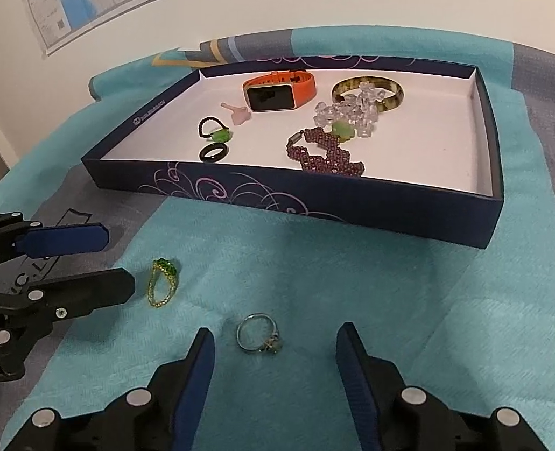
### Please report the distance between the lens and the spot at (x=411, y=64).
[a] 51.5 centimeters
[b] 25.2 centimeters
b

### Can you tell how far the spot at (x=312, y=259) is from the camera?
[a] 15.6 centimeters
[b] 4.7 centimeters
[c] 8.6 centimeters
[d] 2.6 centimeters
a

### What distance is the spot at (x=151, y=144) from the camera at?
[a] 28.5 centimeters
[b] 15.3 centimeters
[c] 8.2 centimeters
a

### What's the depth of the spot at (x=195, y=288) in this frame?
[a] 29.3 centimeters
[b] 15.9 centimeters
b

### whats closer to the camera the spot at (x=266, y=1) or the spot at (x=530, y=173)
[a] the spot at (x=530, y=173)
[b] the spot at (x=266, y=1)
a

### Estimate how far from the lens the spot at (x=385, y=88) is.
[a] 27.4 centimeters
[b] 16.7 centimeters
a

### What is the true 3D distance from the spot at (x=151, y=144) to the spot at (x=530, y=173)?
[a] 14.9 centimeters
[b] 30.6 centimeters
b

